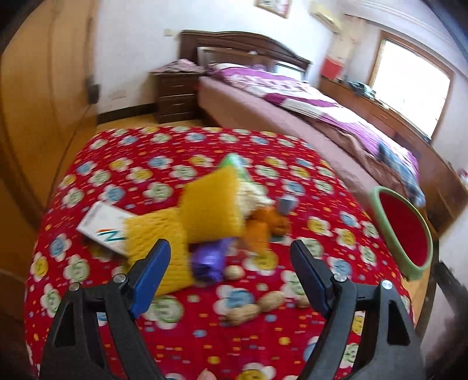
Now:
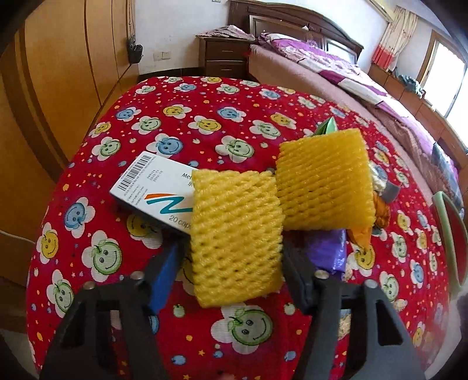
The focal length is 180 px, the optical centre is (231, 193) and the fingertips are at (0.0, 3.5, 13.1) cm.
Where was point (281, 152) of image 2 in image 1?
[185, 191]
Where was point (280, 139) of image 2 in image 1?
[195, 178]
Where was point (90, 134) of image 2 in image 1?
[60, 184]
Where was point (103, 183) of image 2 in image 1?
[74, 223]
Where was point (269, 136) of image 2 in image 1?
[186, 178]
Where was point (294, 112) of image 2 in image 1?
[213, 150]
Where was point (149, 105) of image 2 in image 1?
[101, 160]
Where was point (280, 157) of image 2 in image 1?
[184, 195]
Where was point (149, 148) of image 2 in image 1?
[102, 197]
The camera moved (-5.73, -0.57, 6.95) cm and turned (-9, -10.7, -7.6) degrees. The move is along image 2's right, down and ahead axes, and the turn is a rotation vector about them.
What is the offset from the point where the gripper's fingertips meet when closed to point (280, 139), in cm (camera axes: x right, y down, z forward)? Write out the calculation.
Same point in image 1: (195, 178)
Lens distortion: too large to triangulate
Depth ≈ 20.1 cm
Right of the camera ≈ 5.8 cm
Down from the camera ≈ -6.4 cm
Offset = (right, down, depth) - fingertips = (5.8, -6.4, 20.1) - (0.0, 3.5, 13.1) = (5.8, -9.9, 7.0) cm
Would the fingertips close on that exact spot? no
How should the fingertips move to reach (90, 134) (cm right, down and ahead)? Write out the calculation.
Same point in image 1: (60, 184)
Lens distortion: too large to triangulate
Depth ≈ 17.8 cm
Right of the camera ≈ -19.2 cm
Down from the camera ≈ -8.0 cm
Offset = (right, down, depth) - fingertips = (-19.2, -8.0, 17.8) - (0.0, 3.5, 13.1) = (-19.2, -11.5, 4.7) cm
Would the fingertips close on that exact spot? no
